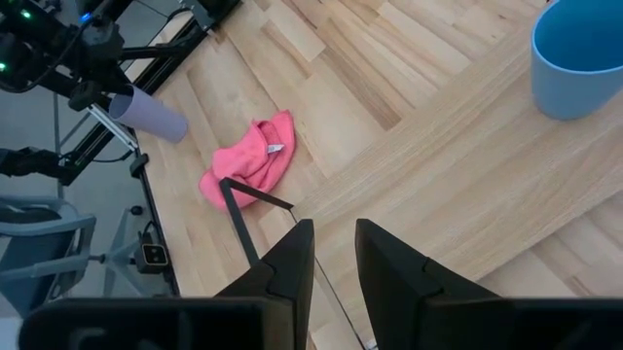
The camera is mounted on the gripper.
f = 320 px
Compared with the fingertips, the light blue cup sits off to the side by 22.3 cm right.
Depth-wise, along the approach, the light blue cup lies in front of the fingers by 20.5 cm.
